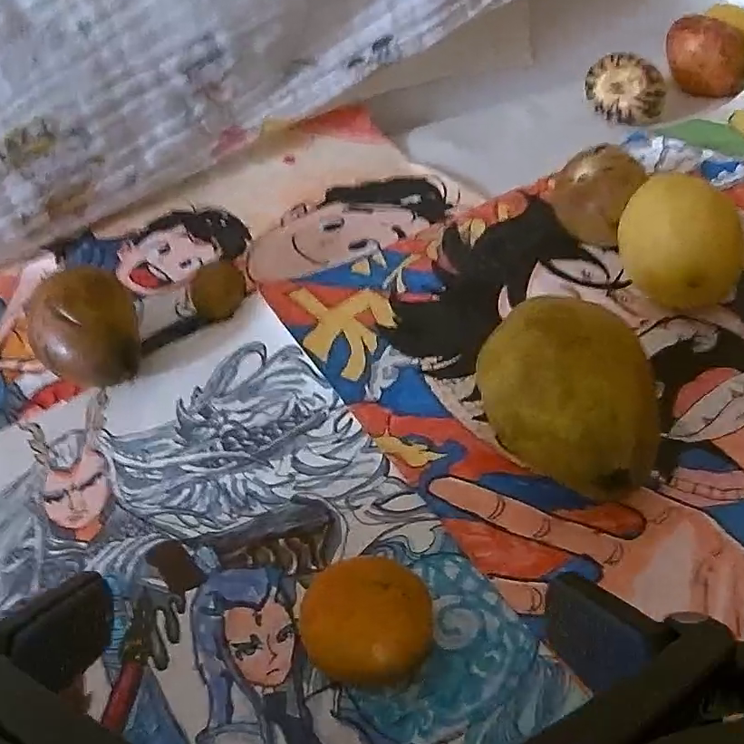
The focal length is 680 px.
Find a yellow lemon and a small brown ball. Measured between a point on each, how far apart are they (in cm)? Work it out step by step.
Yellow lemon: at (680, 240), depth ≈ 23.1 cm
Small brown ball: at (219, 290), depth ≈ 30.5 cm
Difference across the image ≈ 18.5 cm
Depth difference = 30.5 − 23.1 = 7.4 cm
Distance = √(difference across the image² + depth difference²) = √(18.5² + 7.4²) = 19.9 cm
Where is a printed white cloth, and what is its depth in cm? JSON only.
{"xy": [50, 18], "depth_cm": 27.7}
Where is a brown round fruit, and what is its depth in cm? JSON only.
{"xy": [598, 195], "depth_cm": 27.2}
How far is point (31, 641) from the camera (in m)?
0.095
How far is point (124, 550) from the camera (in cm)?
22.7
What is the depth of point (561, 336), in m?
0.189
